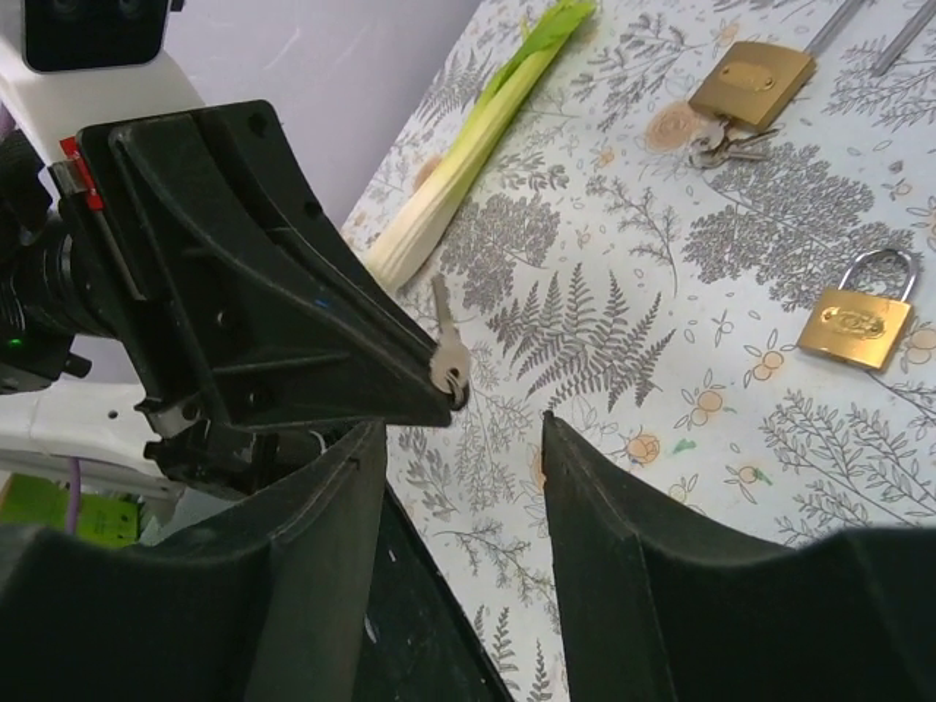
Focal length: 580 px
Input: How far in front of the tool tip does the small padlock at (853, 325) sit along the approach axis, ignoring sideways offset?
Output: 93 millimeters
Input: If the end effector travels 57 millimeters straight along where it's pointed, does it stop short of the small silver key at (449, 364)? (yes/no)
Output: no
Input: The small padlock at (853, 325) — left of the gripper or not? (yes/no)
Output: no
